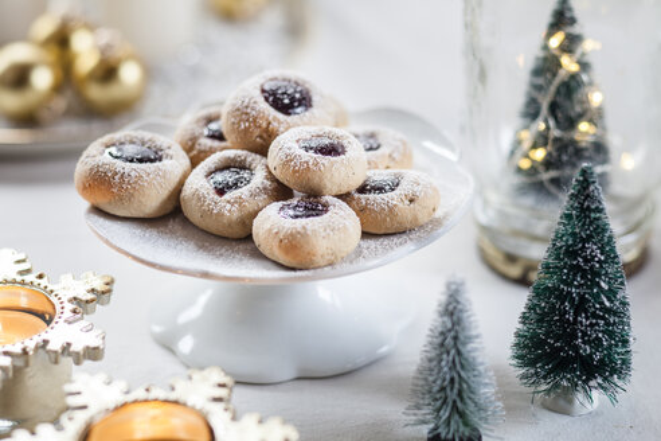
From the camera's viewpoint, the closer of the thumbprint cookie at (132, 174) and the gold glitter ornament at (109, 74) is the thumbprint cookie.
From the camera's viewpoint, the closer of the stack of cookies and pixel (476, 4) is the stack of cookies.
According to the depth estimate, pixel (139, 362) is 50.6 cm from the camera.
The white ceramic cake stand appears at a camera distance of 50.9 cm.
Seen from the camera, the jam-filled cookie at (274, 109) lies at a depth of 50.7 cm.
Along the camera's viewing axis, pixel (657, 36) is 56.6 cm out.
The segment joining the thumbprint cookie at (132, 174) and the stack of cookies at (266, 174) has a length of 5.4 cm.
